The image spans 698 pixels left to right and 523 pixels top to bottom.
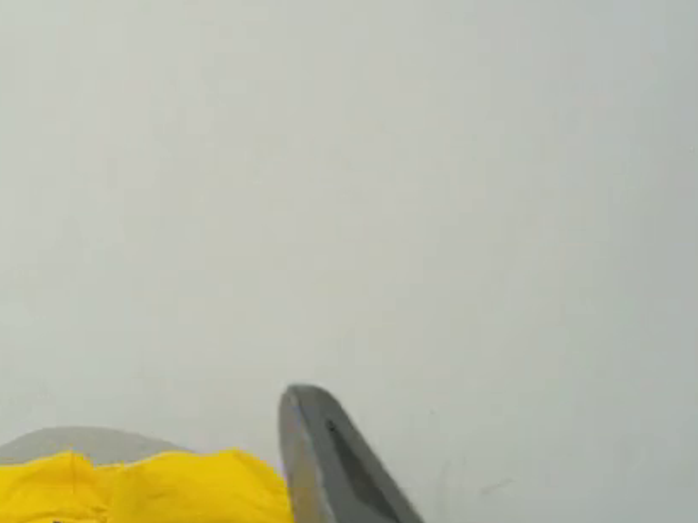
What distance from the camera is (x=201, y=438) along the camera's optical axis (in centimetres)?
73.5

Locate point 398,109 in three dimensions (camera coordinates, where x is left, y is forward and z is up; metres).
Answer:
(-0.032, 0.648, 0.111)

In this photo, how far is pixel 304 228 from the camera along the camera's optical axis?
0.681m

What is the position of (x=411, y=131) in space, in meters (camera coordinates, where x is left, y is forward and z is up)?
(-0.042, 0.648, 0.094)

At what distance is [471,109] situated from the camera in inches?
24.99

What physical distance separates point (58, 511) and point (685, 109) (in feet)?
1.529

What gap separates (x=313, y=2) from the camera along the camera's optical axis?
2.130 feet

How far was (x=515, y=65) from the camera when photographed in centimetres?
62.2

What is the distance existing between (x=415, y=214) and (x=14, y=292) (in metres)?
0.389

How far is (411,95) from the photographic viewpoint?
25.33 inches

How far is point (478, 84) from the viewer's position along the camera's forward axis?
63.1 cm

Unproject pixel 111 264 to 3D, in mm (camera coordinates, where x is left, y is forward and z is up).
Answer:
(214, 733, -3)

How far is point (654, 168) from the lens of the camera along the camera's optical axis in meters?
0.611

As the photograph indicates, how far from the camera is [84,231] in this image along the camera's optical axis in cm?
73.3

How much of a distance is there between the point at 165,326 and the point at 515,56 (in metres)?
0.353
